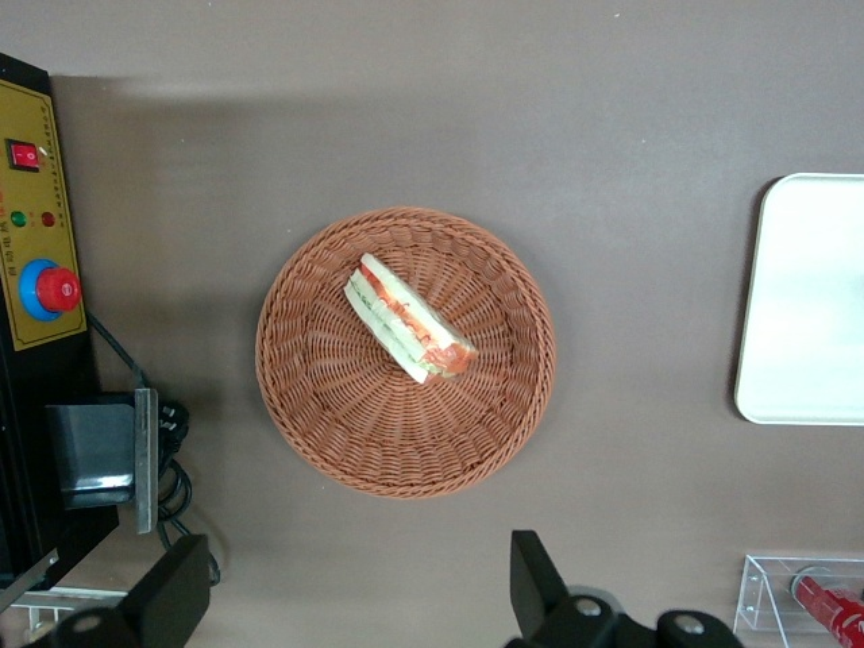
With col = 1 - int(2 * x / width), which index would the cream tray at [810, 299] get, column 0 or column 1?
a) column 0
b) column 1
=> a
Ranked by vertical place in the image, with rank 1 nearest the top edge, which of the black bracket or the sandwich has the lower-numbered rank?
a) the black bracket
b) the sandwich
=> b
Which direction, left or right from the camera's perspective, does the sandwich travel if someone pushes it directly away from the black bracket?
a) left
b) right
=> b
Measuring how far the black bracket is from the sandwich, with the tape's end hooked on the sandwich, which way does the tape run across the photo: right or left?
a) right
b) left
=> b
